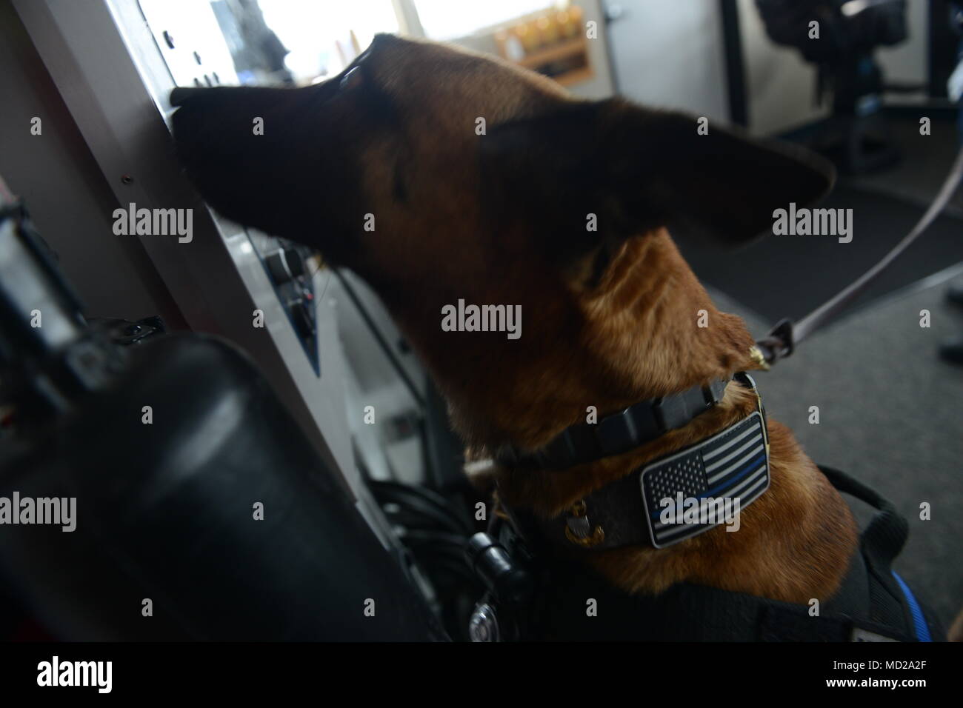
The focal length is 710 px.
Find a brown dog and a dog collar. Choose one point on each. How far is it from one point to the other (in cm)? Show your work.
Brown dog: at (539, 266), depth ≈ 34.3 cm
Dog collar: at (670, 492), depth ≈ 33.0 cm
Gap in the image plane ≈ 12.2 cm
Depth gap = 34.3 - 33.0 = 1.3 cm
Distance = sqrt(gap in the image plane^2 + depth gap^2) = sqrt(12.2^2 + 1.3^2) = 12.3 cm
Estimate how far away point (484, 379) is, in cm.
35.8
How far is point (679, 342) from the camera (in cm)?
34.7
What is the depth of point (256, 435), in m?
0.18
